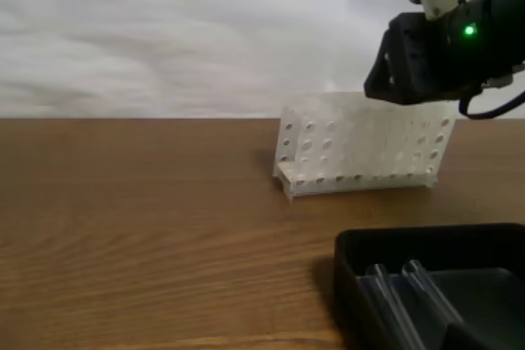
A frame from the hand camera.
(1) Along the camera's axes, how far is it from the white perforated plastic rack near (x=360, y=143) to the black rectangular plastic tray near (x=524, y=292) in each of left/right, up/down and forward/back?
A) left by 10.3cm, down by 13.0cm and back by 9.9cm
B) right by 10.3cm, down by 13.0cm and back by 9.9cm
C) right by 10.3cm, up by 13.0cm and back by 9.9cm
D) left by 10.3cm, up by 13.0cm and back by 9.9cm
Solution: B)
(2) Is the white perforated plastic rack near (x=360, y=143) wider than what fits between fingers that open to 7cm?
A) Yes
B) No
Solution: A)
